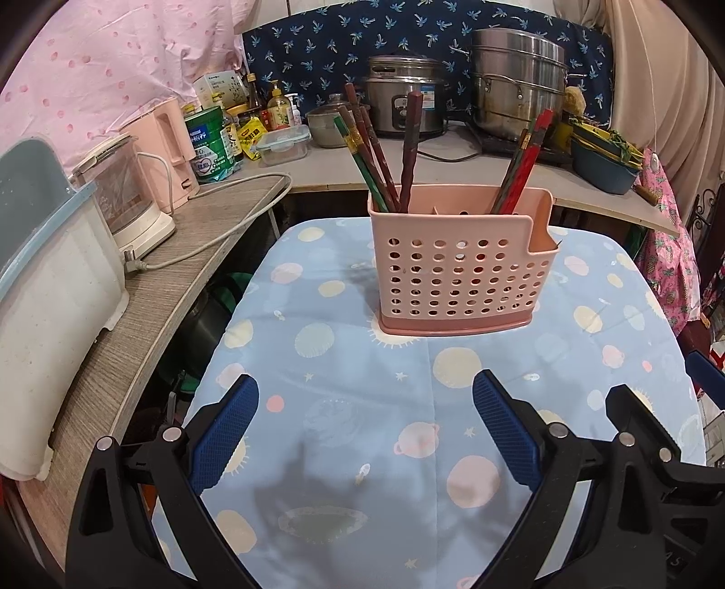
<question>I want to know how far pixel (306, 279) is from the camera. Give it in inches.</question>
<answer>The estimated depth of pixel (306, 279) from the camera is 15.1 in.</answer>
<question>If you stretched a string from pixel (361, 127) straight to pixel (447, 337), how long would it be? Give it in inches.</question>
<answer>In the real scene, pixel (361, 127) and pixel (447, 337) are separated by 9.0 in, point to point.</answer>
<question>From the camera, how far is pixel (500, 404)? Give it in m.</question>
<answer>The estimated depth of pixel (500, 404) from the camera is 0.085 m.</answer>
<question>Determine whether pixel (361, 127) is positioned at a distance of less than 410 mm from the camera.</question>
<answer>yes</answer>
